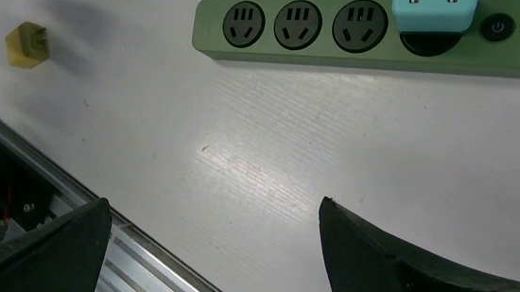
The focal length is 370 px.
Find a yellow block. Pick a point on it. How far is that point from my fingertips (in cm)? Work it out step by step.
Where the fingertips would meet: at (212, 207), depth ≈ 14.9 cm
Yellow block: at (26, 41), depth ≈ 43.0 cm
Forward = object depth - fingertip depth = 43.0 - 14.9 = 28.1 cm
Right of the fingertips ≈ -22.8 cm
Down from the fingertips ≈ -15.9 cm
Total distance = √(forward² + right² + down²) = √(28.1² + (-22.8)² + (-15.9)²) = 39.5 cm
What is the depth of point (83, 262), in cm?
12.2
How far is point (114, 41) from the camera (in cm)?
39.9
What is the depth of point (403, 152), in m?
0.270
